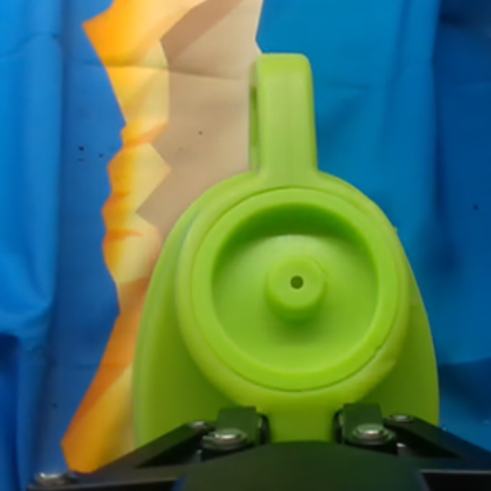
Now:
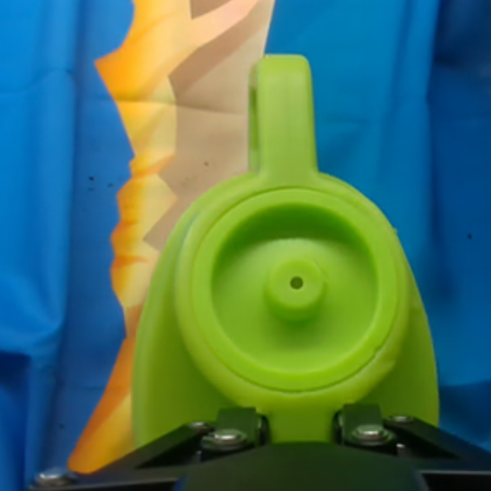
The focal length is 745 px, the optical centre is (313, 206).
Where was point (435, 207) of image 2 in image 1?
[440, 177]
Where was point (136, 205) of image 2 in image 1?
[128, 176]
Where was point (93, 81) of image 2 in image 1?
[81, 46]
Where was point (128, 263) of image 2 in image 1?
[120, 237]
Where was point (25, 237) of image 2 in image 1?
[13, 211]
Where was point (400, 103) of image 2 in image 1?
[404, 67]
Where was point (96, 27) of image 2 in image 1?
out of view
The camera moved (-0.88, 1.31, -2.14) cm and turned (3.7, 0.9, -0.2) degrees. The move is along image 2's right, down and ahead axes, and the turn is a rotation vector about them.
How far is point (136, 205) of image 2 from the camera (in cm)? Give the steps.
In image 1: (128, 176)
Lens distortion: small
Corrected for the turn = (128, 176) rotated by (-3.7, -0.9, 0.2) degrees = (116, 223)
Shift in x = 116 - 136 = -20 px
Pixels from centre = 116 - 313 = -197 px
Depth = (focal length * move right - pixels from centre * move ahead) / shift = (745 * (-0.88) - (-197) * (-2.14)) / (-20) = (-655.6 - 421.58) / (-20) = -1077.18 / (-20) = 53.9 cm
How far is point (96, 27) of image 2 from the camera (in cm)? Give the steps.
In image 1: out of view, so can't triangulate
Depth by eye ~ 59.2 cm
